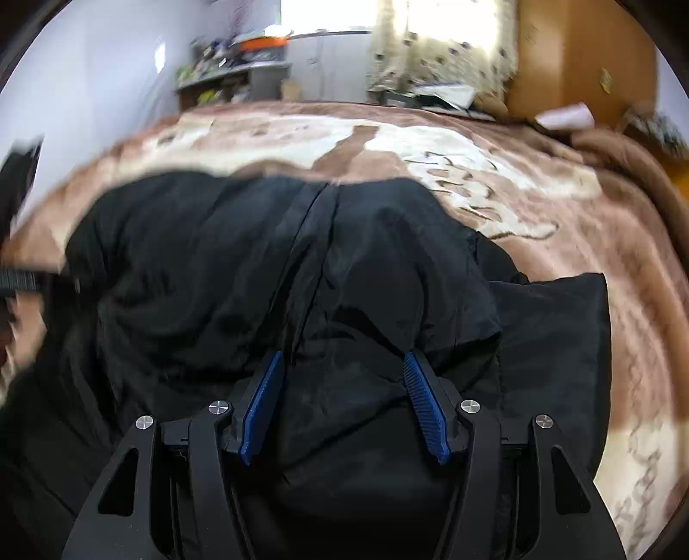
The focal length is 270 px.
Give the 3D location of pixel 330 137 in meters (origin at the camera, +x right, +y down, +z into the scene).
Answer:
(-0.026, -0.325, 0.503)

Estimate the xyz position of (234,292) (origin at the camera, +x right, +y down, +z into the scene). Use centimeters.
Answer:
(-5.4, 0.1, 12.4)

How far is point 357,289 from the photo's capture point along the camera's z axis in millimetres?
125

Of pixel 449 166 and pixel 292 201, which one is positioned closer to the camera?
pixel 292 201

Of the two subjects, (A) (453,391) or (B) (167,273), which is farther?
(B) (167,273)

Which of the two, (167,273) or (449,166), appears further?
(449,166)

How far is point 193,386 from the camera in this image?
113mm

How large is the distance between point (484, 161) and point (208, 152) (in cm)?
58.1

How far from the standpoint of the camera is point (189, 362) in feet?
0.377

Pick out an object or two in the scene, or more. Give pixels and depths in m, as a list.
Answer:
- jacket [555, 344]: 0.121 m

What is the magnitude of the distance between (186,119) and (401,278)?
40.79 inches

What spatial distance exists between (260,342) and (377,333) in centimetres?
5.5

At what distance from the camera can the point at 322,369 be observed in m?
0.114

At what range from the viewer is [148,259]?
0.424 feet

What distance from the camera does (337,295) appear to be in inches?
4.96

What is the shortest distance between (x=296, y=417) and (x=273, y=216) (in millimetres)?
107

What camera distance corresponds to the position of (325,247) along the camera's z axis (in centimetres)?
13.8

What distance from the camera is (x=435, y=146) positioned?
0.471 m
